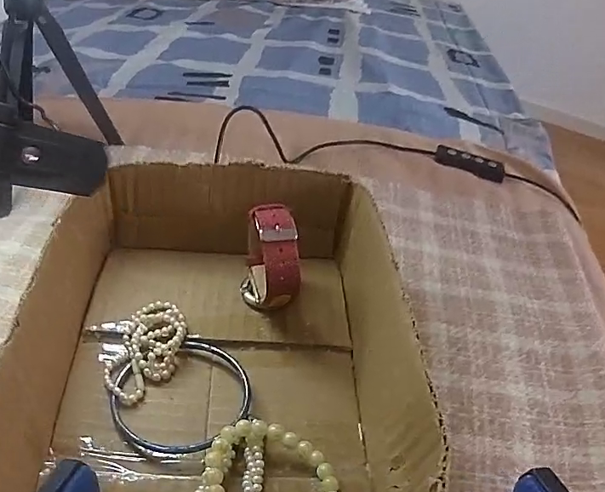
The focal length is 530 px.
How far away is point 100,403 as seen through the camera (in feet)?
0.784

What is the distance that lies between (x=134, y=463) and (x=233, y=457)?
47 mm

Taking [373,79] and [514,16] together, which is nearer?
[373,79]

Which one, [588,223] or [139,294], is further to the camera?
[588,223]

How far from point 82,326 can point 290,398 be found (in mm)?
124

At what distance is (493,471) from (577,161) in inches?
53.72

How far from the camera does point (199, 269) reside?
0.324 metres

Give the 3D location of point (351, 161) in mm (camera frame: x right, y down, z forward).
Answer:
(43, -75, 460)

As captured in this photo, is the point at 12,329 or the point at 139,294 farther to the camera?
the point at 139,294

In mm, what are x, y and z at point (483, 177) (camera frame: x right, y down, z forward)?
(170, -68, 474)

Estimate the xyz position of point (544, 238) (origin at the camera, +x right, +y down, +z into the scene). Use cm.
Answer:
(19.6, -1.0, 39.6)

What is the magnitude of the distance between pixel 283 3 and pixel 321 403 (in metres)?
0.945

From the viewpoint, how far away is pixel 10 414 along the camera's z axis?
18.5 centimetres

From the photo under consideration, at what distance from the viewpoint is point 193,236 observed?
1.095 ft

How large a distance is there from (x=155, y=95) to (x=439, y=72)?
0.443 m

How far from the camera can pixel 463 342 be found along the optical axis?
303mm

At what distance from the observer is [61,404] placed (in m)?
0.236

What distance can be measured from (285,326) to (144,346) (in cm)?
7.9

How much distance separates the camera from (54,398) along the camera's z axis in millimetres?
229

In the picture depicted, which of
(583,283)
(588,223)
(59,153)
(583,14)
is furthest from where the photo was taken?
(583,14)

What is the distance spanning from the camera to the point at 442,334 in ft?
1.008

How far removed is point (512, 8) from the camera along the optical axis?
1.349 m

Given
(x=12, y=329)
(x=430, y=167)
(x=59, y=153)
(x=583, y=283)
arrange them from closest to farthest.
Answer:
(x=59, y=153), (x=12, y=329), (x=583, y=283), (x=430, y=167)
